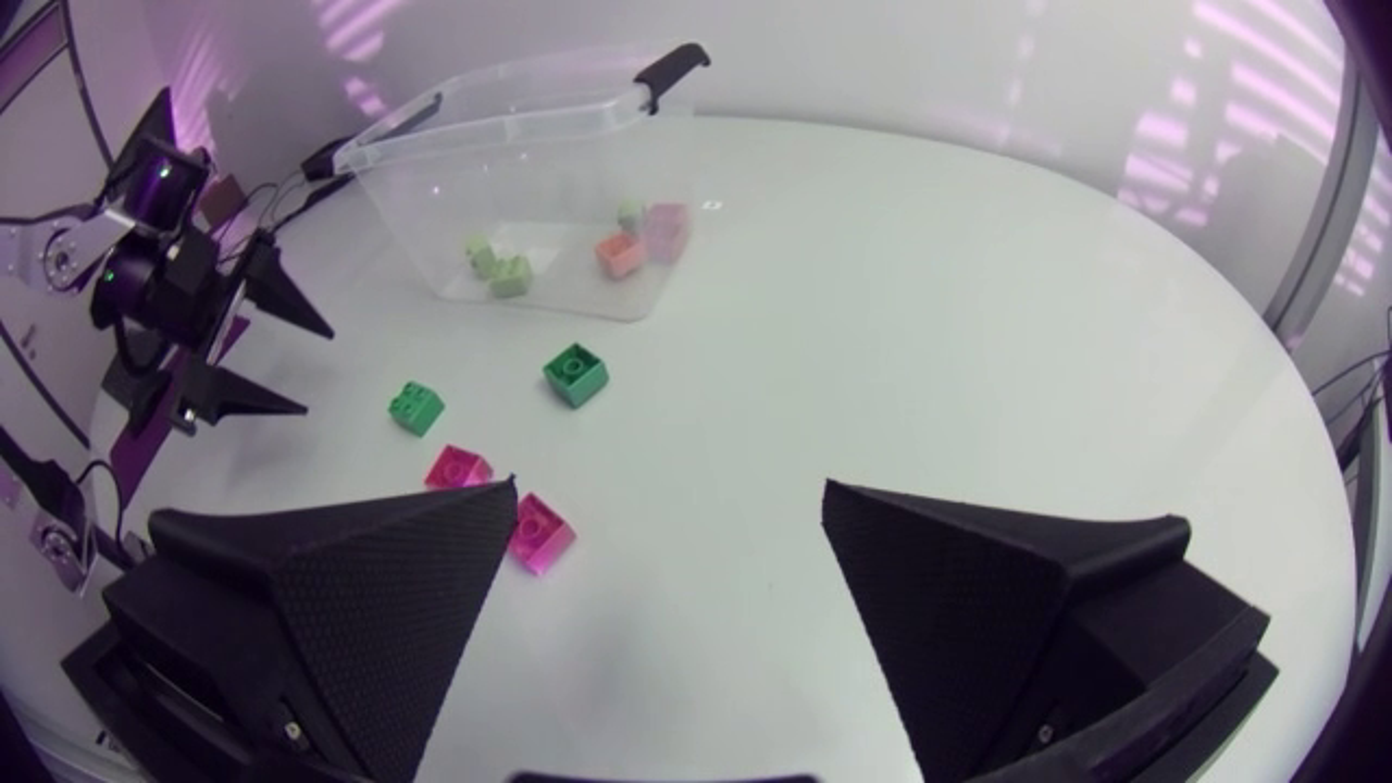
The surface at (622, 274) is 0.05 m above the table.
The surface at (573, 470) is 0.00 m above the table.
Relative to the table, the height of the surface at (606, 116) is 0.17 m.
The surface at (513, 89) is 0.15 m above the table.
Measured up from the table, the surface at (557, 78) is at 0.16 m.
